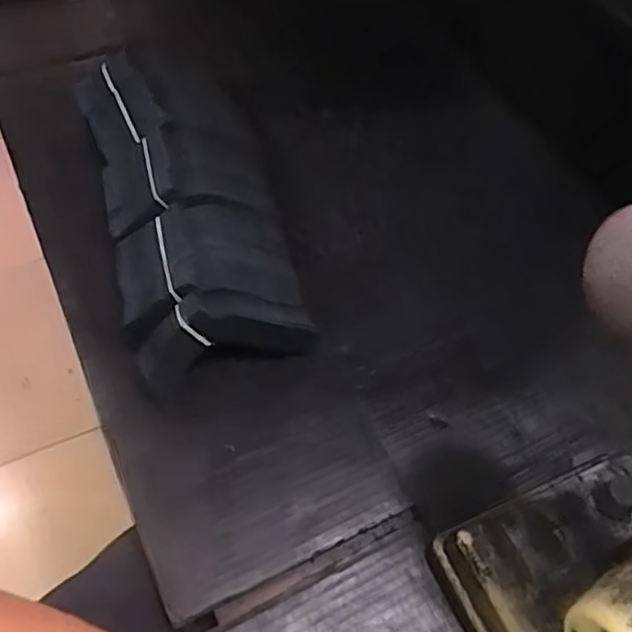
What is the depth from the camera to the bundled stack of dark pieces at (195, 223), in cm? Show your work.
Edge pixels: (131, 53), (226, 350)
Real span across the view ≈ 31.0 cm
Span in the image = sqrt((226 - 131)^2 + (350 - 53)^2) = 312 px
Focal length ≈ 650 px
Distance from the camera = focal length * real span / span in the image = 650 * 31.0 / 312 = 64.6 cm
